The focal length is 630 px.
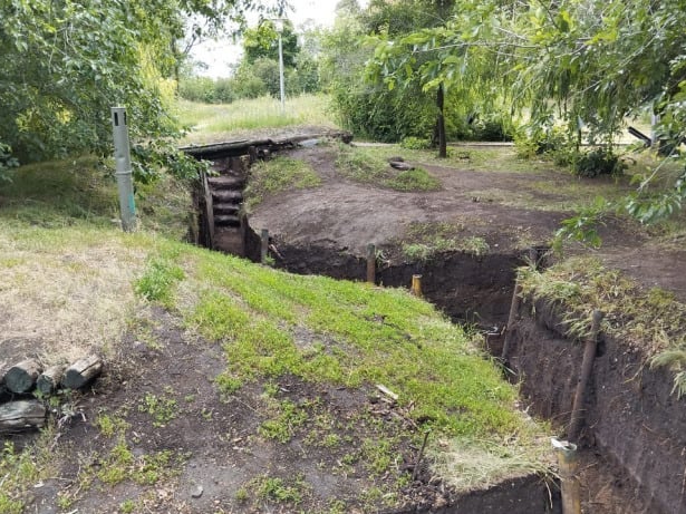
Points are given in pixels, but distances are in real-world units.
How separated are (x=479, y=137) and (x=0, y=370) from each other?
17349 millimetres

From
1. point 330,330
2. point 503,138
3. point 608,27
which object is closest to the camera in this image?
point 608,27

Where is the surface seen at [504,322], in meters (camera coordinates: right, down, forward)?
(2.06, 0.84, 8.13)

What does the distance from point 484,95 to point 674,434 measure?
903 cm

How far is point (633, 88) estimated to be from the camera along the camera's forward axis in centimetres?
736

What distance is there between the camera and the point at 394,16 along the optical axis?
48.6ft

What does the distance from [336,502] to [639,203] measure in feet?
9.48

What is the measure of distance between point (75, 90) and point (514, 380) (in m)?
6.29

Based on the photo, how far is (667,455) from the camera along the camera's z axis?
4759 mm

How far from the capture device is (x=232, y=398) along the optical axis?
4717 millimetres

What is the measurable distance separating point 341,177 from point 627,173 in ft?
18.9

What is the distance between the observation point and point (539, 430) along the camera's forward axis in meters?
5.22

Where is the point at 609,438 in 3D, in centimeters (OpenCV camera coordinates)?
(225, 154, 542)

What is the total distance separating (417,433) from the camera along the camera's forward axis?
4.69m

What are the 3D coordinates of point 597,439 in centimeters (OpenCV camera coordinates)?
(221, 159, 556)

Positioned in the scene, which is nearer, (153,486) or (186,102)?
(153,486)

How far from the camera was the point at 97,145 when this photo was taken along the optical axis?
27.1 ft

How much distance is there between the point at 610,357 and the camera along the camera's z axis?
563 centimetres

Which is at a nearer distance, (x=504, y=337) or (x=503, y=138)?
(x=504, y=337)

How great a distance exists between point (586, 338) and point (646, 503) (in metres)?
1.54

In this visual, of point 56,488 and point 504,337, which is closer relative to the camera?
point 56,488

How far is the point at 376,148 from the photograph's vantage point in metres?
16.0

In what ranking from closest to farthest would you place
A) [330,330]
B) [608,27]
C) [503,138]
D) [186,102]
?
[608,27] < [330,330] < [503,138] < [186,102]
